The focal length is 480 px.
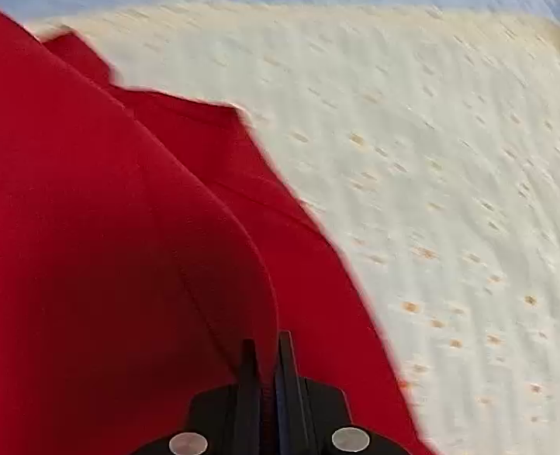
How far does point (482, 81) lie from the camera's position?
34.4 centimetres

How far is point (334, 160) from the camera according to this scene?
29.8 cm

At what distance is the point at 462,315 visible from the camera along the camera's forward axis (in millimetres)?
262

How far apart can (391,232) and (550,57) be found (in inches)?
10.24

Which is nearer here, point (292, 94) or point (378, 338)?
point (378, 338)

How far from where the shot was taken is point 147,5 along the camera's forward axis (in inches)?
13.72

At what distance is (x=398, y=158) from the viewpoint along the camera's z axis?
304 millimetres

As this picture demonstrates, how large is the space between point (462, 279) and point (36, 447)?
0.790ft

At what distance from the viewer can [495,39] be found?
370 millimetres

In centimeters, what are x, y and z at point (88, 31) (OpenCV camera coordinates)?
(-14.7, -15.3, 32.8)

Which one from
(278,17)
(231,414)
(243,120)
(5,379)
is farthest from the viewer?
(278,17)

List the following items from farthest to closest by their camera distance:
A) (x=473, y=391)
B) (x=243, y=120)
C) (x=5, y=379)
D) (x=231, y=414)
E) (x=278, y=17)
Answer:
(x=278, y=17)
(x=243, y=120)
(x=473, y=391)
(x=5, y=379)
(x=231, y=414)

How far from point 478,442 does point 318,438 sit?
0.206 metres

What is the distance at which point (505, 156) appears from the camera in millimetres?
314

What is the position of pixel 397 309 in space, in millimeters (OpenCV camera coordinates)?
(66, 46, 261)

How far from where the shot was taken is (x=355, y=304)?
0.826 ft

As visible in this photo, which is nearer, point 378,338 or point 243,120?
point 378,338

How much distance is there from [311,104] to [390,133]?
0.187ft

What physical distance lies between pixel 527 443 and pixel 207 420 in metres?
0.238

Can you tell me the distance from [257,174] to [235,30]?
5.36 inches

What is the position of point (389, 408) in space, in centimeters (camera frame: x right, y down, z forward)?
(5.5, 8.9, 22.0)

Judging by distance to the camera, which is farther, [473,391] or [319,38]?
[319,38]

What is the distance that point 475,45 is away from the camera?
1.189 feet
